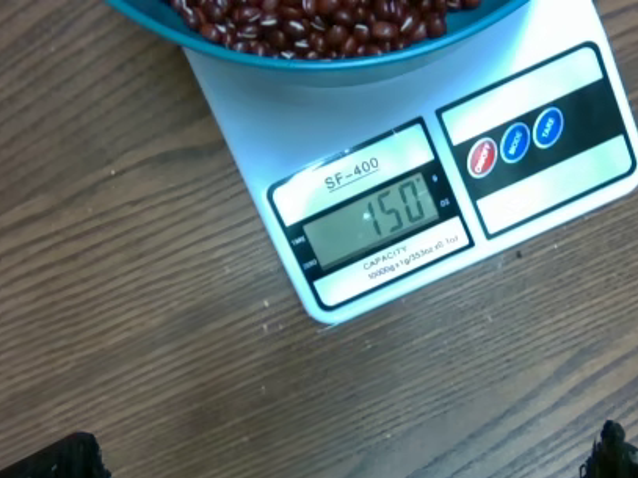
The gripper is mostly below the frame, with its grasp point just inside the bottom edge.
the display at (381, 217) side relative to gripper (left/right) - Right
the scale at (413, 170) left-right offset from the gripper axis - Right 2.4 centimetres
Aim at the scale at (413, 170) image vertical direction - Up
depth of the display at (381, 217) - 20.5 centimetres
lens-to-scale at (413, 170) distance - 20.3 centimetres
